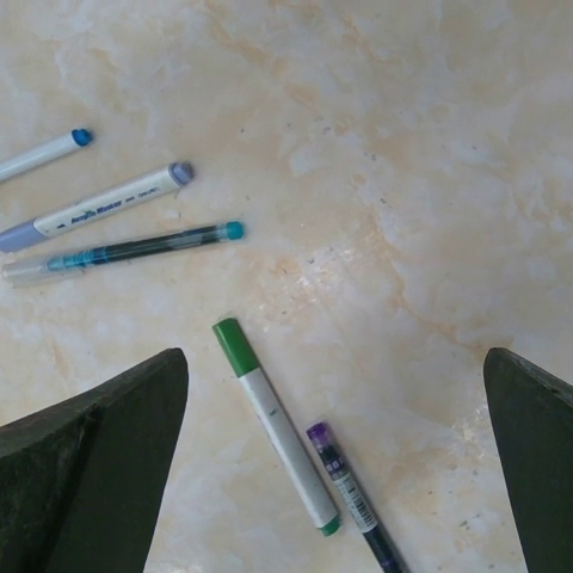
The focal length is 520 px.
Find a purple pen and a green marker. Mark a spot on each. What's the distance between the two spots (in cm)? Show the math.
Purple pen: pixel (318, 435), depth: about 26.3 cm
Green marker: pixel (272, 417), depth: about 26.6 cm
Offset in the image plane: about 2.5 cm
Depth offset = 26.6 - 26.3 = 0.3 cm
Distance = sqrt(offset in the image plane^2 + depth offset^2) = sqrt(2.5^2 + 0.3^2) = 2.5 cm
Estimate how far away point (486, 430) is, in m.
0.255
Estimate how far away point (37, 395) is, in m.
0.298
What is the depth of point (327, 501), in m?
0.265
